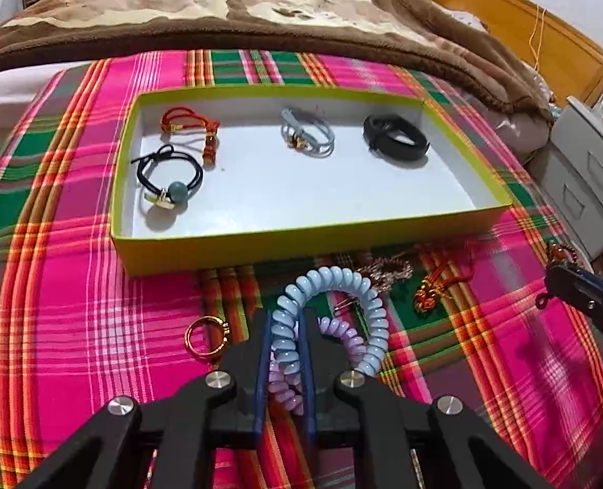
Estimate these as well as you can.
> What's the distance from my viewpoint to the yellow-rimmed tray @ (309, 242)?
1: 0.171 m
2: 0.334 m
3: 0.088 m
1
> Which is the more distant of the spot at (189, 71) and the spot at (71, 306)?
1: the spot at (71, 306)
2: the spot at (189, 71)
2
> Give an estimate of the distance between the yellow-rimmed tray @ (309, 242) and the spot at (450, 1).
1: 0.943 m
2: 1.927 m
3: 0.462 m
4: 3.938 m
2
> What's the camera's distance to the spot at (450, 1)?
1: 0.313 m
2: 1.253 m
3: 0.789 m
4: 0.497 m
2
